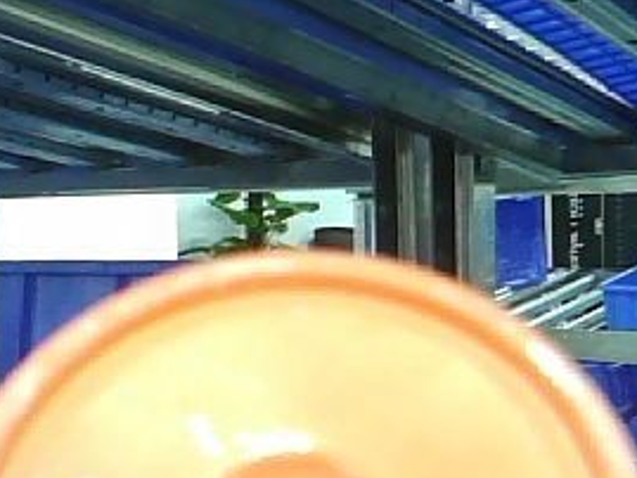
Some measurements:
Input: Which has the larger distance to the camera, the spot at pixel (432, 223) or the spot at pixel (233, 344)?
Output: the spot at pixel (432, 223)
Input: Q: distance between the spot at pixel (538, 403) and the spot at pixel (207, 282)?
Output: about 2.6 cm
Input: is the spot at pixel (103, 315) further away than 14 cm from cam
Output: no
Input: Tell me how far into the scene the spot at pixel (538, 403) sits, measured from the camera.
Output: about 8.6 cm
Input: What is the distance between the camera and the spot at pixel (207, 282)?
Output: about 8.9 cm
